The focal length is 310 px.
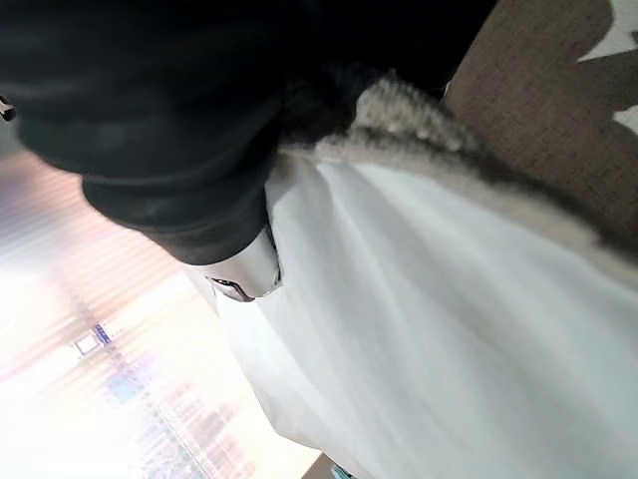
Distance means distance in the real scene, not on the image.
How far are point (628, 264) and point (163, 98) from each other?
0.388 feet

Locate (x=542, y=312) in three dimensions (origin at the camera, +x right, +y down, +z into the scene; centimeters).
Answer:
(5.4, 1.3, 7.2)

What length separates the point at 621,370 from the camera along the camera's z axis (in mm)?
87

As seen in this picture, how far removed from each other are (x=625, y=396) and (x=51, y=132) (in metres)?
0.158

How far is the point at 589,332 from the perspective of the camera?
6.8 cm

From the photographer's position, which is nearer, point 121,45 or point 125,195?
point 121,45

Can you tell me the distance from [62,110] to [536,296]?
0.107 metres

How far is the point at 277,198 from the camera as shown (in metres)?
0.081

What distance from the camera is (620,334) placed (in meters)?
0.083

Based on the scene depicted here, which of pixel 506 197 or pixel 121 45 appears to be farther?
pixel 506 197

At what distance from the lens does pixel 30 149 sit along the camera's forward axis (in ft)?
0.228

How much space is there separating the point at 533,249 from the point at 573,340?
2.2 cm

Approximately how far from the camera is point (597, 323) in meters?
0.068

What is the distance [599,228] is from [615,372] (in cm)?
4.3

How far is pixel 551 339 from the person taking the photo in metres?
0.072

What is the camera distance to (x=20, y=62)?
7.0cm

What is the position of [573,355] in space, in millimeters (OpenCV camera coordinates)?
(60, 23, 70)

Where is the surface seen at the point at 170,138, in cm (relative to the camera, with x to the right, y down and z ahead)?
(-2.7, -2.4, 6.5)

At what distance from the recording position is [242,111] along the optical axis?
70mm

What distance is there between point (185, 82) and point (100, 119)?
0.062ft
